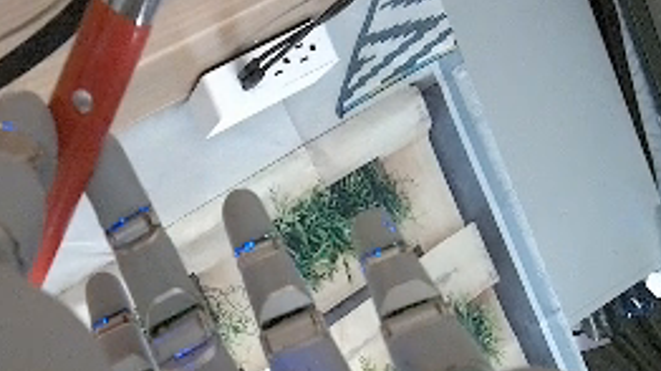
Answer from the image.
Are the camera and pixel (x=251, y=349) separated by more than 100 cm?
A: Yes
B: No
B: No

From pixel (x=616, y=246), how far is pixel (x=155, y=172)?
A: 282.1 cm
B: 162.0 cm
B: 162.0 cm

Could you figure out which of pixel (x=273, y=84) and pixel (x=616, y=246) is farther away?
A: pixel (x=616, y=246)
B: pixel (x=273, y=84)
A: pixel (x=616, y=246)

Would you say pixel (x=155, y=172) or pixel (x=649, y=213) is farther from the camera?
A: pixel (x=155, y=172)
B: pixel (x=649, y=213)
B: pixel (x=649, y=213)

